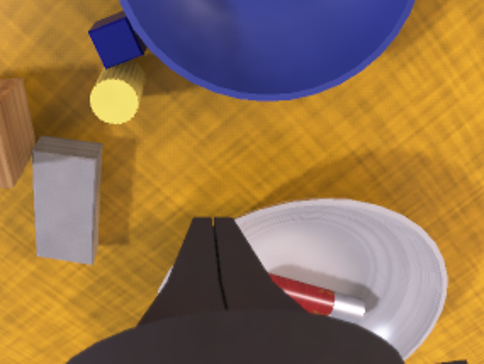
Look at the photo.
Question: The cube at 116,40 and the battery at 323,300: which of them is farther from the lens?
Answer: the battery

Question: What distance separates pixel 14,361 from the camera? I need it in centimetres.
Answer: 34.8 centimetres

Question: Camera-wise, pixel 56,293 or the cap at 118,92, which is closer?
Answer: the cap at 118,92

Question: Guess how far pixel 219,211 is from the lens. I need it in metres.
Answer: 0.280 metres

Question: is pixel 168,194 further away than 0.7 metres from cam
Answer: no

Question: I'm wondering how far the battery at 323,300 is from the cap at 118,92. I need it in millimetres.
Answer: 169 millimetres

